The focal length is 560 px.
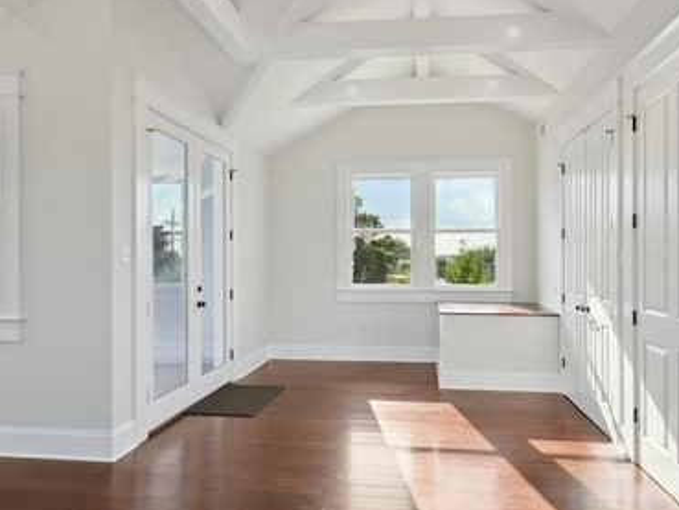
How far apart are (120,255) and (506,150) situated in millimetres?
4649

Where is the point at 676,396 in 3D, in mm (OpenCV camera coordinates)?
(1674, 703, 2669)

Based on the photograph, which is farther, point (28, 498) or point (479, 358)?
point (479, 358)

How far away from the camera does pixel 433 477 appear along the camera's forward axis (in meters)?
3.08

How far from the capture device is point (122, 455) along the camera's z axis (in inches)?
142

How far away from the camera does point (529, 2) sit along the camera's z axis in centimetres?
407

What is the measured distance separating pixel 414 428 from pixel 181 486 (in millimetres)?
1678

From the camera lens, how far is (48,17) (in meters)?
3.60

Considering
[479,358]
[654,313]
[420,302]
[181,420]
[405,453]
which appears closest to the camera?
[654,313]

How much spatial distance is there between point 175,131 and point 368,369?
3265mm

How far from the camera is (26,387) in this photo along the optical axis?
12.0 feet

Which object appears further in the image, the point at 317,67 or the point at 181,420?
the point at 317,67

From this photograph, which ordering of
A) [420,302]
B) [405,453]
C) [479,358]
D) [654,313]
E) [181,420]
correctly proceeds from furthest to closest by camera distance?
[420,302] > [479,358] > [181,420] > [405,453] > [654,313]

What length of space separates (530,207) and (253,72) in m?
3.55

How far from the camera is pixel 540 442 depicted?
11.9ft

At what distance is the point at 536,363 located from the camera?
5089mm

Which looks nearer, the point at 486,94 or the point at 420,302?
the point at 486,94

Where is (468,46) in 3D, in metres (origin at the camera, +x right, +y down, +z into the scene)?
(0.98, -1.56, 4.21)

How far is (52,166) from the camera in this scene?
362cm

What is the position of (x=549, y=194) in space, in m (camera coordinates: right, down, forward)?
(2.15, -0.62, 5.63)

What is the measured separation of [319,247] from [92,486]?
4.29 metres

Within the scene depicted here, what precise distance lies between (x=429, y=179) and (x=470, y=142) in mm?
648

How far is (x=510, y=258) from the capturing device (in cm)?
661
